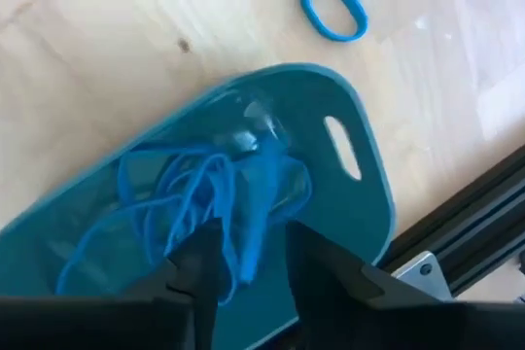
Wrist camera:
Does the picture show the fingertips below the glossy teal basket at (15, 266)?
no
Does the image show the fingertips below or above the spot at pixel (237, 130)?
below
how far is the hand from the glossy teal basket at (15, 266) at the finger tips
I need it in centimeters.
10 centimeters
